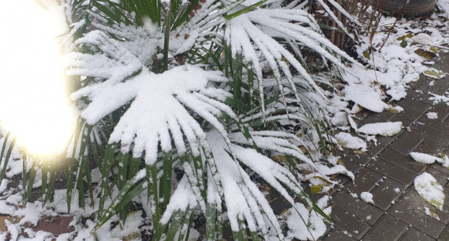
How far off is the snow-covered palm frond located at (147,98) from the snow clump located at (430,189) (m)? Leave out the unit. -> 1.10
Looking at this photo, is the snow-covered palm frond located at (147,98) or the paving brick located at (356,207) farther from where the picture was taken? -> paving brick
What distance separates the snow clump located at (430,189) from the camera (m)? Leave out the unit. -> 2.23
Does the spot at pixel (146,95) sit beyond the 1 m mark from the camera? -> Yes.
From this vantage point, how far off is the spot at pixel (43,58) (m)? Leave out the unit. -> 1.96
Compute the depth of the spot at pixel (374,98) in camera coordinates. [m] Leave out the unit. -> 2.73
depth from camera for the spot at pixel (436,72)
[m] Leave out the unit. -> 2.92
